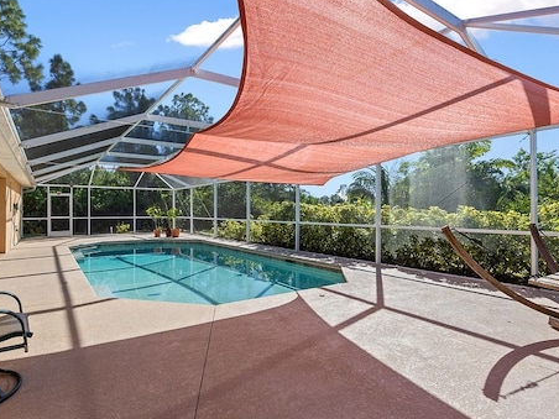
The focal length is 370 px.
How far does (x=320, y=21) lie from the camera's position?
2.40 metres

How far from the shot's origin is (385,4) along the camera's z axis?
217 centimetres

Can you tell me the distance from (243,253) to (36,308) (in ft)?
25.1

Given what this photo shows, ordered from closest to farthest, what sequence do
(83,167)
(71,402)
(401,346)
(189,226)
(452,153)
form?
(71,402) → (401,346) → (452,153) → (83,167) → (189,226)

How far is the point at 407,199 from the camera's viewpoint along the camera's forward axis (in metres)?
9.16

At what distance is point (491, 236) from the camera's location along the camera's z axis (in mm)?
7791

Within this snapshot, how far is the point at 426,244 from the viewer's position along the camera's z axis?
8735 millimetres

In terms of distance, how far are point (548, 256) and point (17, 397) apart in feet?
18.7

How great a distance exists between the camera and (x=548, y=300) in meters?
5.67

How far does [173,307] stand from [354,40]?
386cm

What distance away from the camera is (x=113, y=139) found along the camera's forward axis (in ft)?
30.3

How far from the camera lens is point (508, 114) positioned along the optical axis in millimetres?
4034

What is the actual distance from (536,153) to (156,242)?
1158cm

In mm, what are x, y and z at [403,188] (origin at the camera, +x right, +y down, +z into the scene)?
(2911, -506, 9284)

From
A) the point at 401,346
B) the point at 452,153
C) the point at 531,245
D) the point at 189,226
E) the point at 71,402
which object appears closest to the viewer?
the point at 71,402

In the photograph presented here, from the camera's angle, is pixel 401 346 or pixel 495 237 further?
pixel 495 237

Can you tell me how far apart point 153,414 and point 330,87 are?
2.83 metres

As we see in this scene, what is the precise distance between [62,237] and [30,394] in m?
14.8

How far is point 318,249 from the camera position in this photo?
11.5 metres

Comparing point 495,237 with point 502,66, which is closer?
point 502,66

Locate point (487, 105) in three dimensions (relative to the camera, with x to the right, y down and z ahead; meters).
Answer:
(1.92, -0.97, 3.73)

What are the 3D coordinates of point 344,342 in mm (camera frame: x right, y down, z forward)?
(614, 1302, 3739)

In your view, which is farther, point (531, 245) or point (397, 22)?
point (531, 245)
